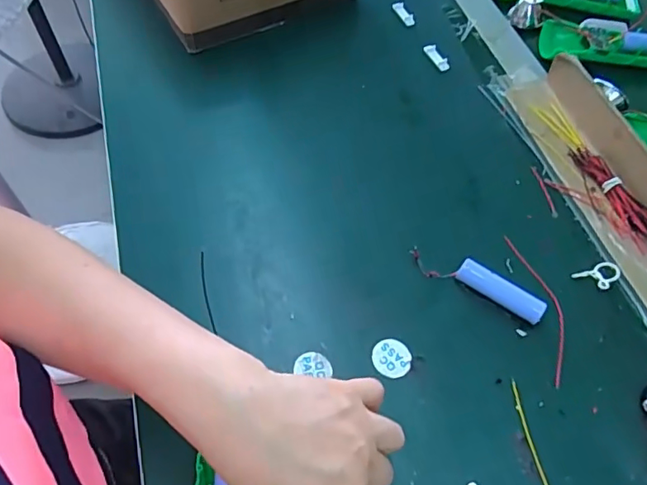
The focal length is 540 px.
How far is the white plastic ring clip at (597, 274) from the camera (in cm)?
41.8
